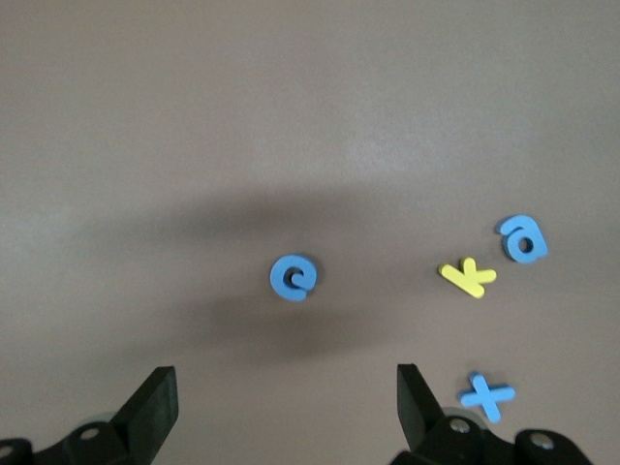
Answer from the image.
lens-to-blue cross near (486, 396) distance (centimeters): 26.4
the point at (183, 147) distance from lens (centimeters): 25.9
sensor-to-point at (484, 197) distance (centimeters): 25.4
